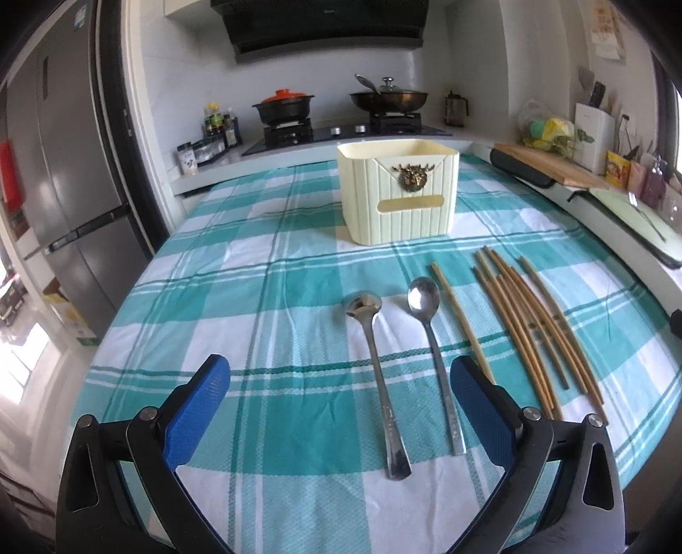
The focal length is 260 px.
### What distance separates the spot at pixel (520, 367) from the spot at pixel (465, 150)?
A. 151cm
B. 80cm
B. 80cm

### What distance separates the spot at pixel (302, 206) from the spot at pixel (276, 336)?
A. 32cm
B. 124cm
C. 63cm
A. 32cm

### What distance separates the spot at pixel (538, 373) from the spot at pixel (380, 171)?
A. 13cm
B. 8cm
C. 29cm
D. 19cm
C. 29cm

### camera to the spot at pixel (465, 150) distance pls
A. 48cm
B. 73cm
B. 73cm

